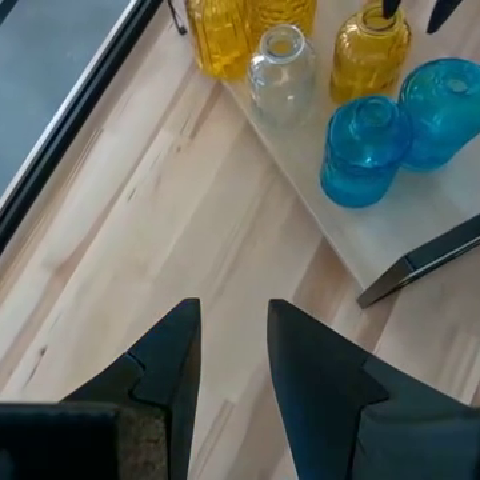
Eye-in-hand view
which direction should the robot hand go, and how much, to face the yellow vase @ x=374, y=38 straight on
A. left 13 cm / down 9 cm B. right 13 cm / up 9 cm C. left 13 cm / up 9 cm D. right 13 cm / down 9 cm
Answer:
B
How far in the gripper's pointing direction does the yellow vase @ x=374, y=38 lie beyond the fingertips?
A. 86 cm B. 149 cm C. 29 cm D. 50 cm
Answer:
C
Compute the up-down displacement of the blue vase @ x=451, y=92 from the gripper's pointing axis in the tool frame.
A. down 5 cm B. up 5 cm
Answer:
B
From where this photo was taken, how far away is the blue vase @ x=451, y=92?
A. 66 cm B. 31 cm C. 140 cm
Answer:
B
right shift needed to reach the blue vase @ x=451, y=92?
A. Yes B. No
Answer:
A
